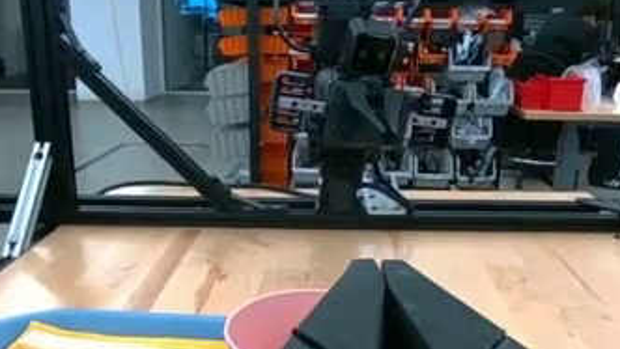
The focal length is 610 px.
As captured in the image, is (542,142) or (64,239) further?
(542,142)

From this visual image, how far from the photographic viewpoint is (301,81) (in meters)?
0.577

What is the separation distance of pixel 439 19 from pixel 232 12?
947mm

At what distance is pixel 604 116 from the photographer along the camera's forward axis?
214.4 cm

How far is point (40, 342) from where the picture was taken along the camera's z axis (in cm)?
43.1

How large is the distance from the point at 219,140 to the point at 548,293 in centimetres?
231.8

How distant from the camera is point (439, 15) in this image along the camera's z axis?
2.197 metres

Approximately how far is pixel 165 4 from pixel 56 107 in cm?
445.7

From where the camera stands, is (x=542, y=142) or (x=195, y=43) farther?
(x=195, y=43)

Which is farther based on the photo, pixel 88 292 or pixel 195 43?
pixel 195 43

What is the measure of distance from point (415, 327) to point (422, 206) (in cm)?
70.6

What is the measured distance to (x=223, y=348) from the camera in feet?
1.485

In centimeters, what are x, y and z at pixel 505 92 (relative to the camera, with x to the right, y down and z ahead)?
(69.6, -29.3, 215.0)

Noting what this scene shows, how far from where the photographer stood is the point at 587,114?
7.062 feet

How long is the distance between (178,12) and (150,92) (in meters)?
0.687

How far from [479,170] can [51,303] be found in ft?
6.376

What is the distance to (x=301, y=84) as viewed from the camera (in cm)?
57.8

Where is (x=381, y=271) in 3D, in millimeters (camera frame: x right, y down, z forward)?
(12, 16, 97)

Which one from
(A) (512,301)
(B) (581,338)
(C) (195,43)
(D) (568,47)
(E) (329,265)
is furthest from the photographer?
(C) (195,43)

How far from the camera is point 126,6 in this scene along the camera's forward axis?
4.840 m

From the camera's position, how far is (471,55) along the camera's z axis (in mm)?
2144

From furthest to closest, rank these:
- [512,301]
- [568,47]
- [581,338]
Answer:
[568,47] → [512,301] → [581,338]

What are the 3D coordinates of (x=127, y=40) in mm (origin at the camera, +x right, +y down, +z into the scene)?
(-1463, -1080, 4875)
